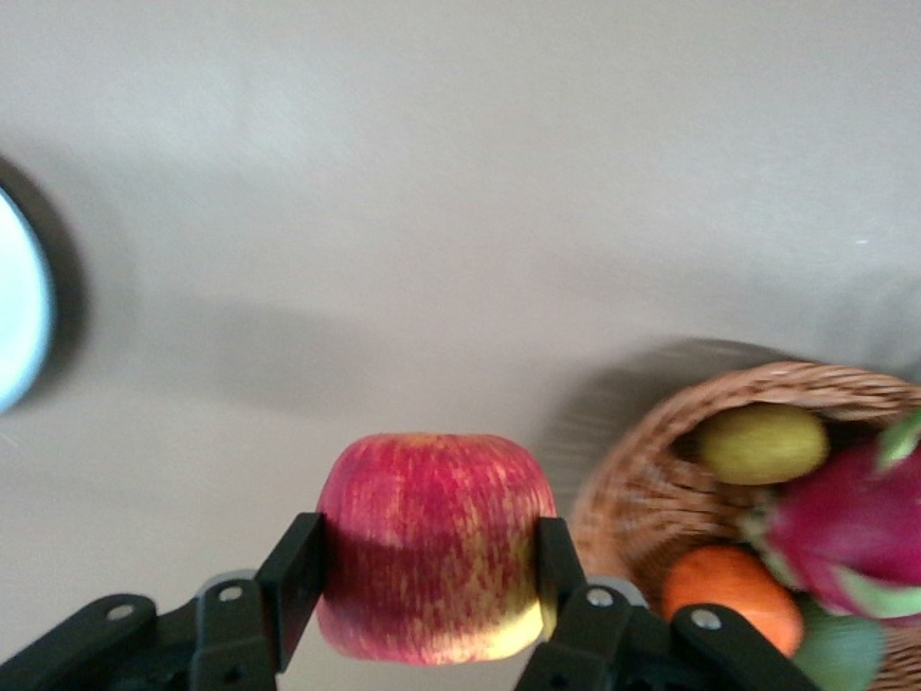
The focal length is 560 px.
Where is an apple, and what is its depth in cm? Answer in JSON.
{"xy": [429, 579], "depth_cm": 13.2}
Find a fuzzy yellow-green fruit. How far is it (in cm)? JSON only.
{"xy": [759, 442], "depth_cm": 31.0}
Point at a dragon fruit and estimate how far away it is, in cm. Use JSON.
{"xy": [836, 536], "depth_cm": 29.5}
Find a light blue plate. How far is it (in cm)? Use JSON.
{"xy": [26, 287], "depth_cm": 37.2}
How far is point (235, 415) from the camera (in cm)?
39.5
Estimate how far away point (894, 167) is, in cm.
33.0
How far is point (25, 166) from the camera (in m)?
0.36
